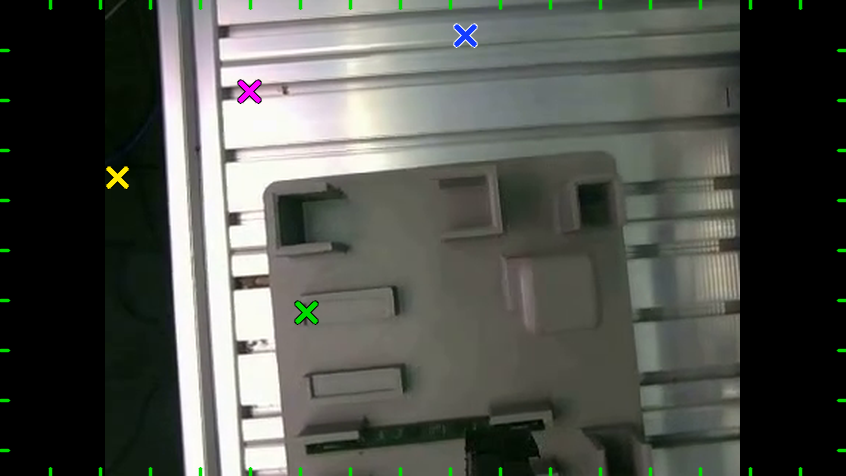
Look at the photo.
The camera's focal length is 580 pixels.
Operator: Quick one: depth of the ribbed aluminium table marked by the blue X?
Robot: Depth: 367 millimetres.
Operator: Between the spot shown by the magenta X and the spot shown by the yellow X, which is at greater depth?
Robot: The spot shown by the yellow X is more distant.
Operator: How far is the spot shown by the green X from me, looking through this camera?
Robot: Estimated at 348 millimetres.
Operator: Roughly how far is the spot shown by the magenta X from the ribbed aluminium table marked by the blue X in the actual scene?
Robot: My estimate is 141 millimetres.
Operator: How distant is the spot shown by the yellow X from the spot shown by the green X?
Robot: About 1040 millimetres.
